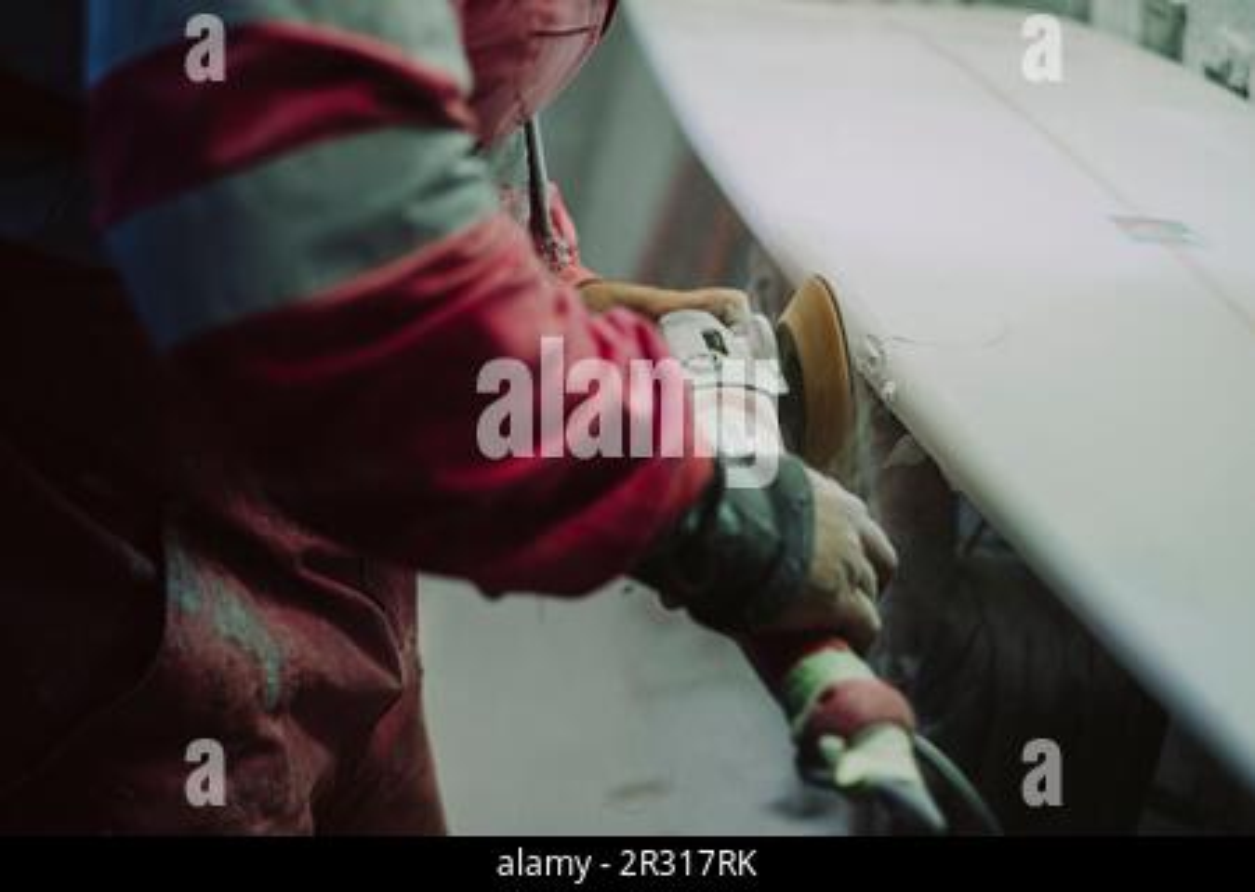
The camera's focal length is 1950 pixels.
- the work glove seen at (776, 558) how wide
Round it. Say it as you would aloud.
- twelve centimetres
- checking depth order, the work glove seen at (776, 558) or the sander disc nearer the camera?
- the work glove
